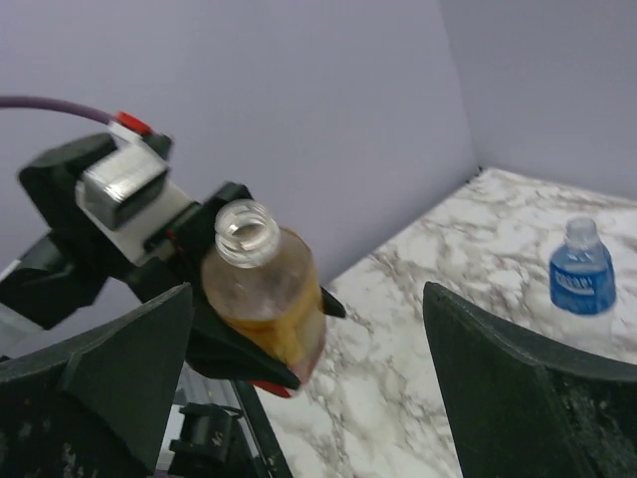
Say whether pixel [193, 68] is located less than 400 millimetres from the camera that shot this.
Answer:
no
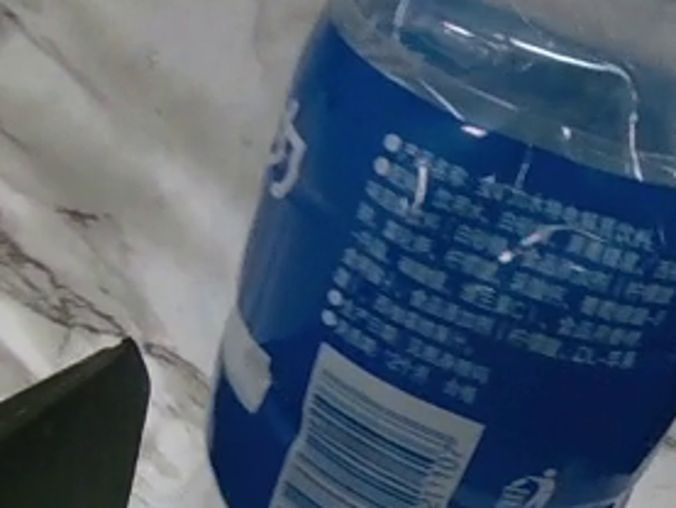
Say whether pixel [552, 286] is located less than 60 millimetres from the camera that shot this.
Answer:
no
